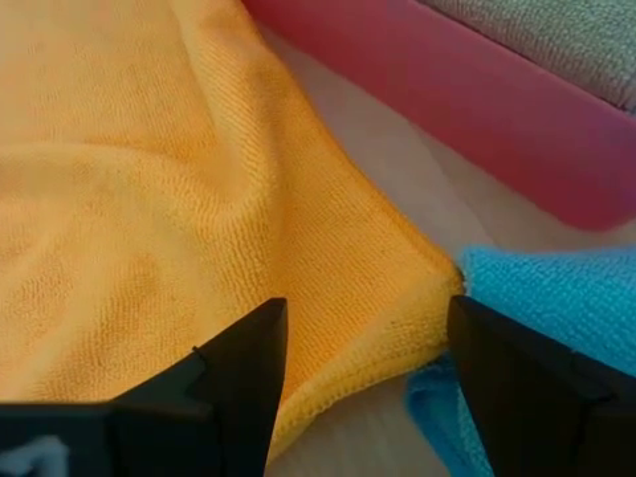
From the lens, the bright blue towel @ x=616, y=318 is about 0.107 m away.
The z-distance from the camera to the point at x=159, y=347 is 0.169 m.
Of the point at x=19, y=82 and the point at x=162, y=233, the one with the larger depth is the point at x=19, y=82.
